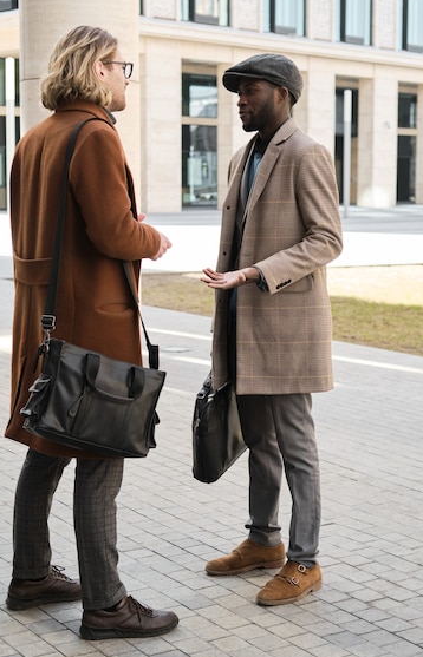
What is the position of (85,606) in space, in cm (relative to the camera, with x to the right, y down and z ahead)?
(-46, 102, 425)

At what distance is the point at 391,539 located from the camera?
18.1 ft

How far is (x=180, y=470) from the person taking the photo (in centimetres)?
685

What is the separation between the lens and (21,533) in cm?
446

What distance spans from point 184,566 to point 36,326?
146 cm

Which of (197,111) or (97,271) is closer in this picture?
(97,271)

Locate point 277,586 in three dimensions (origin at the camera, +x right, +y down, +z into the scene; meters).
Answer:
(0.26, 1.02, 4.60)

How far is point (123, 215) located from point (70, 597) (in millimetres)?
1602

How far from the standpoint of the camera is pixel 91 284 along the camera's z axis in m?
4.06

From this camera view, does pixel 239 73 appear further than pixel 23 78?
No

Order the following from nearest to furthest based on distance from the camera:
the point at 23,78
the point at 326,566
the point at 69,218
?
the point at 69,218, the point at 326,566, the point at 23,78

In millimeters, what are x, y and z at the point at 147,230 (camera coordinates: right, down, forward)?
(-227, -345, 4085)

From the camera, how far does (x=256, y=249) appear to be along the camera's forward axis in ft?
15.1

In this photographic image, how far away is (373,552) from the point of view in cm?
530

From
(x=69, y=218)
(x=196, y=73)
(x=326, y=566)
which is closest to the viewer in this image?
(x=69, y=218)

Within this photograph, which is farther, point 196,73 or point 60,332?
point 196,73

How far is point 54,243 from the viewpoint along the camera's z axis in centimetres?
398

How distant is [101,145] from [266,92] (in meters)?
0.86

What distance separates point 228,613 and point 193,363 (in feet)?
20.6

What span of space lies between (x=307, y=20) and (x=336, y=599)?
163 feet

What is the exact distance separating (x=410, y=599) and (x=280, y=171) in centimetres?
180

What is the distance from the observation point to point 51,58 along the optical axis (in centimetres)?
409

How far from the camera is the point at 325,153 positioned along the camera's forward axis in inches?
177
